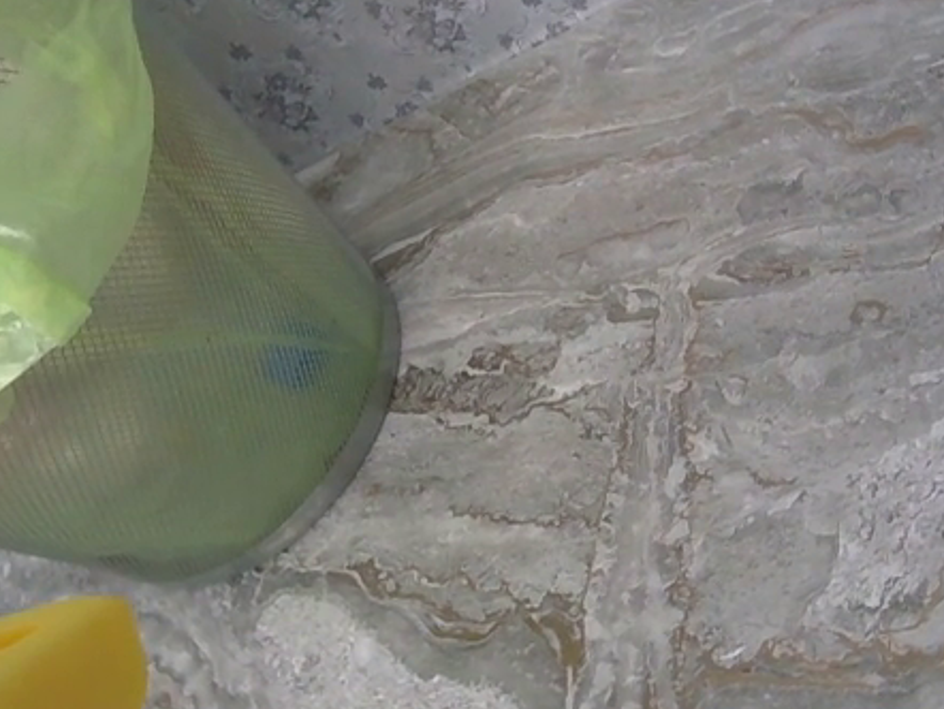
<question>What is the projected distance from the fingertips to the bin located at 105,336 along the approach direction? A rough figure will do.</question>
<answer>The forward offset of the bin located at 105,336 from the gripper's fingertips along the approach axis is 19 centimetres.</answer>
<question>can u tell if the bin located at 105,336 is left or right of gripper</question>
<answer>The lateral correction needed for the bin located at 105,336 is to the left.</answer>
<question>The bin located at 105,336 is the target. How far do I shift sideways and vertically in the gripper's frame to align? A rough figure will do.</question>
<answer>The in-plane displacement from the gripper axis to the bin located at 105,336 amounts to 15 centimetres to the left and 6 centimetres down.</answer>
